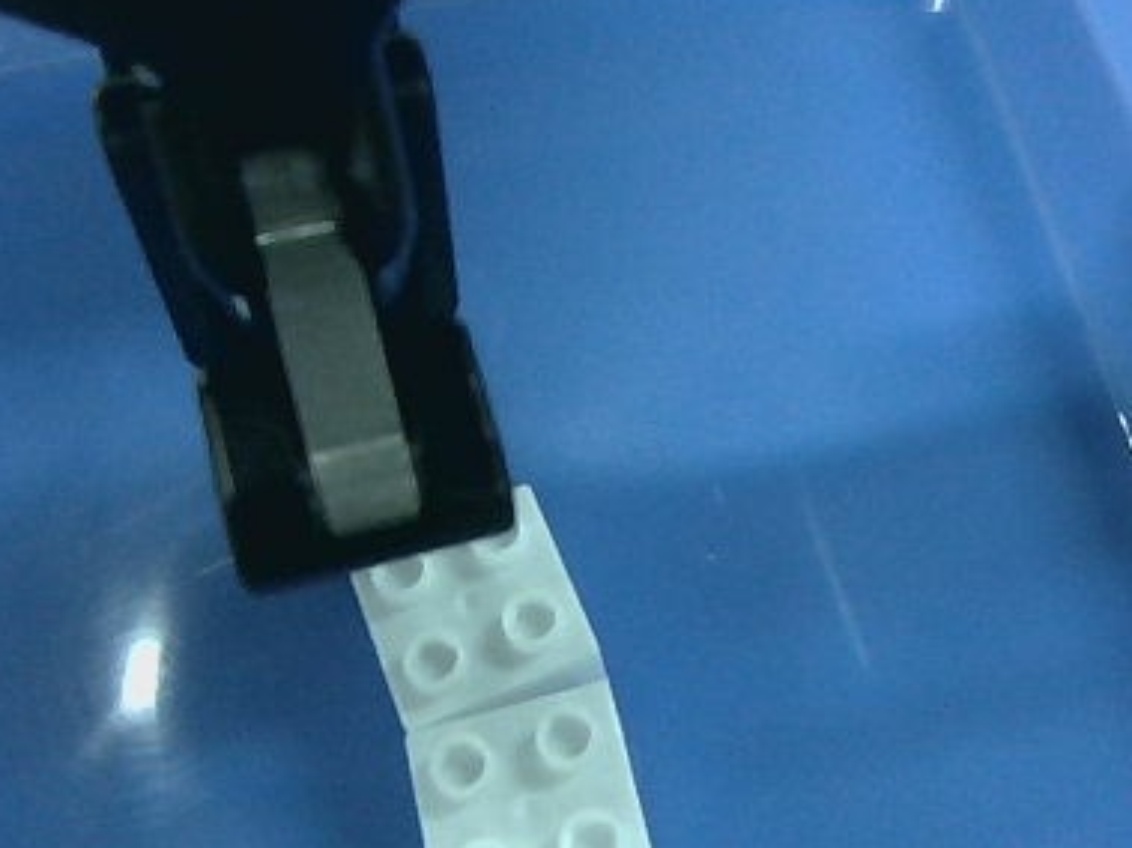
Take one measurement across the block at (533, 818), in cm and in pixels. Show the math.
Physical size ≈ 3.2 cm
Edges: (426, 846), (635, 792)
Size in pixels = sqrt((635 - 426)^2 + (846 - 792)^2) = 216 px
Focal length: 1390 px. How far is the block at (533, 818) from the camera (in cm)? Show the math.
Distance = focal length * physical size / size in pixels = 1390 * 3.2 / 216 = 20.6 cm
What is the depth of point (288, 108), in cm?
12.2
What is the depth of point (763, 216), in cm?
27.8
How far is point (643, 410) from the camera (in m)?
0.26
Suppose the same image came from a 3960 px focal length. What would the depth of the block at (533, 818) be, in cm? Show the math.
Distance = focal length * physical size / size in pixels = 3960 * 3.2 / 216 = 58.7 cm
